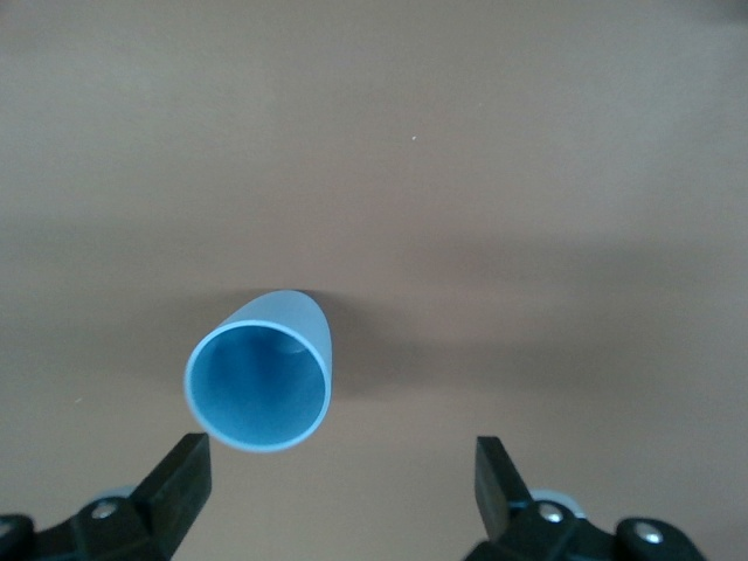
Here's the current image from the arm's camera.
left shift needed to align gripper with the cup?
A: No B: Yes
B
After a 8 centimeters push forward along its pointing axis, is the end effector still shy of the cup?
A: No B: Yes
B
